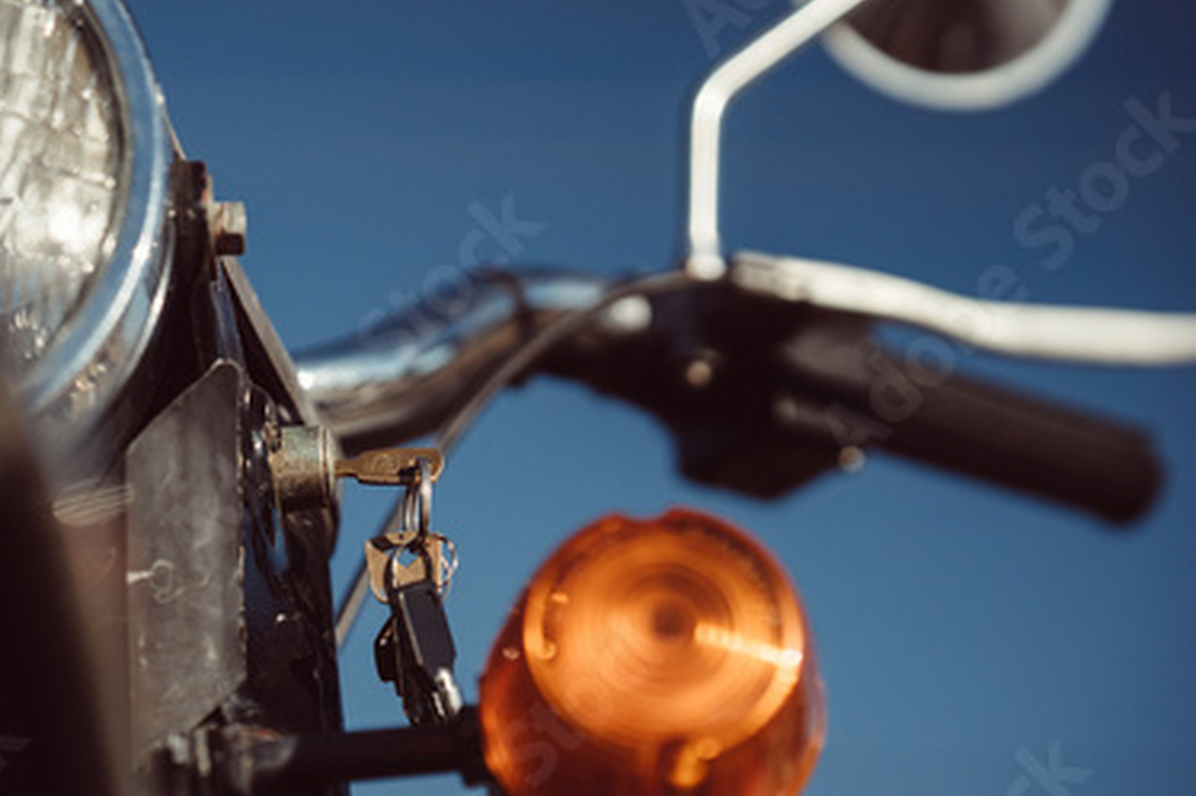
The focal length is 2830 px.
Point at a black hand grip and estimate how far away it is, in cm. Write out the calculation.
Location: (964, 426)
Edge pixels: (778, 366), (1159, 484)
Size in pixels = sqrt((1159 - 778)**2 + (484 - 366)**2) = 399 px
True size ~ 11.6 cm
Distance from the camera = focal length * true size / size in pixels = 2830 * 11.6 / 399 = 82.3 cm
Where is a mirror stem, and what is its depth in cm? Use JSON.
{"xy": [801, 36], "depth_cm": 78.7}
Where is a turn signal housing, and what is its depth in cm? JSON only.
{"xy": [653, 698], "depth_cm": 58.2}
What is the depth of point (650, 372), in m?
0.867
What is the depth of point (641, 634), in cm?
58.8
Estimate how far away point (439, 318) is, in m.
0.864
